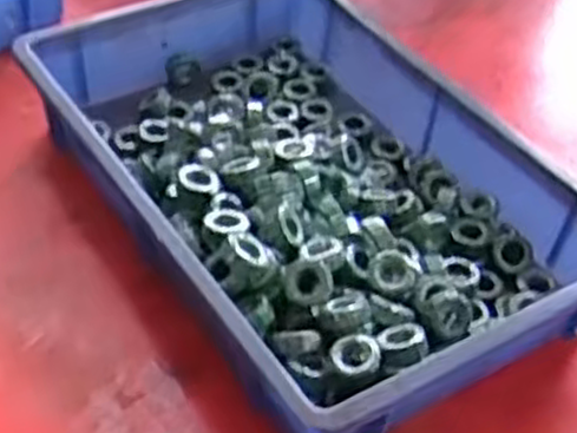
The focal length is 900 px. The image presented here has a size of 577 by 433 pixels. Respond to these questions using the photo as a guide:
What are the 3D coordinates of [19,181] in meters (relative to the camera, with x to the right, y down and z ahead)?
(-0.219, -0.028, 0.723)

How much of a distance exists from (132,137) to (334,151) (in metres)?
0.168

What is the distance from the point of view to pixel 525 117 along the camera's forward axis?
2.799 feet

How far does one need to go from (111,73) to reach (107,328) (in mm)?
269

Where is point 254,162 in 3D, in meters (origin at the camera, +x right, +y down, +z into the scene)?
(-0.027, -0.040, 0.674)

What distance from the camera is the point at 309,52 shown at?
0.855m

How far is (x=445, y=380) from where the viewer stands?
54.1cm

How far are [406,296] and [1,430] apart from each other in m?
0.273

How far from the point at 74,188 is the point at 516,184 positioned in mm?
347

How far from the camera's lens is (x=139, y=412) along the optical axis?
0.573m

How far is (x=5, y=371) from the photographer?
58.0 cm

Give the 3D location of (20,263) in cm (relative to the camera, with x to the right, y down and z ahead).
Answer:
(-20.2, 3.6, 66.6)

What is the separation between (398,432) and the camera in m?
0.591

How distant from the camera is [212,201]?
0.639m

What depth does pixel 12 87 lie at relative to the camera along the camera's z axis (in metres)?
0.808

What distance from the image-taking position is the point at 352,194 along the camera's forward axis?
2.196ft
